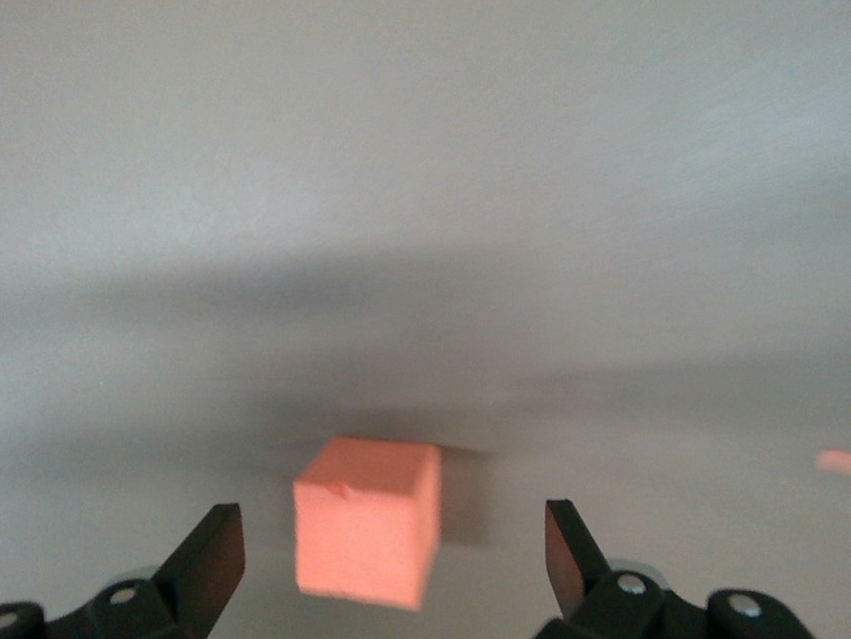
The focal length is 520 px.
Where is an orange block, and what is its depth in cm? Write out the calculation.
Position in the image: (367, 495)
Endpoints: (359, 599), (373, 440)
Span in pixels = √((373 − 359)² + (599 − 440)²) = 160 px
Real span ≈ 8.1 cm
Distance = focal length × real span ÷ span in pixels = 520 × 8.1 ÷ 160 = 26.3 cm
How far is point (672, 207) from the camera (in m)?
0.258
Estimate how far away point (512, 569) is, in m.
0.311
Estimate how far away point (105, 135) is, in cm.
30.6
